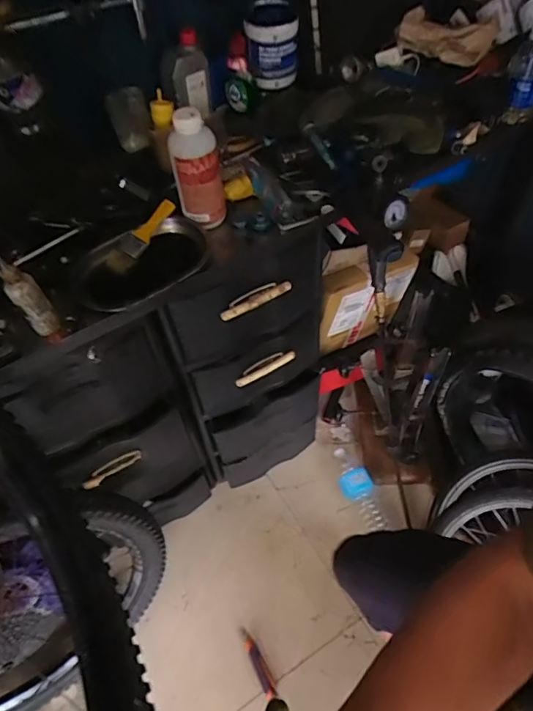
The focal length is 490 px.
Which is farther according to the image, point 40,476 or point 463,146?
point 463,146

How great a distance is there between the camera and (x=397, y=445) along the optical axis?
3.874 ft

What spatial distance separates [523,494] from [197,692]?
34.34 inches

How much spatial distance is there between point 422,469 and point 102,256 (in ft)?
3.423

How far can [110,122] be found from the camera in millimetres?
890

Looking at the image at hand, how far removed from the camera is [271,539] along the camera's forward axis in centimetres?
135.5

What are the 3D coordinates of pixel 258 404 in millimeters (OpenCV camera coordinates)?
(-20, 117, 1168)

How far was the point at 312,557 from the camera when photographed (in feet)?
4.338

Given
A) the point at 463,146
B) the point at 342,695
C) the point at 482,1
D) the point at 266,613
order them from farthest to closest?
1. the point at 266,613
2. the point at 342,695
3. the point at 482,1
4. the point at 463,146

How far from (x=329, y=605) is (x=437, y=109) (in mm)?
1154

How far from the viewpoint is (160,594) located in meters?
1.288

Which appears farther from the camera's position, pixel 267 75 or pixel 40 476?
pixel 267 75

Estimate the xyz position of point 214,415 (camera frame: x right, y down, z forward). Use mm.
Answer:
(-118, 136, 1115)

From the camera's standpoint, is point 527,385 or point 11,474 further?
point 527,385

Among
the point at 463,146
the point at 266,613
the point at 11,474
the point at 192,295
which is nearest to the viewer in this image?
the point at 11,474

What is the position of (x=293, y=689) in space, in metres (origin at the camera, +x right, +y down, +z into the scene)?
(0.063, 0.783, 1.146)

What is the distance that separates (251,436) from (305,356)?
0.823 feet

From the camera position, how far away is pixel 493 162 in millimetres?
991

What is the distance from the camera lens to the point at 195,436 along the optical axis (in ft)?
3.785

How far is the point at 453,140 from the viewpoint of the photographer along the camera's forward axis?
34.48 inches

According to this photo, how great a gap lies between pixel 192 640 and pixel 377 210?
3.613ft

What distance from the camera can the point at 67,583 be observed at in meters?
0.578

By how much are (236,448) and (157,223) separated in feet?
2.108
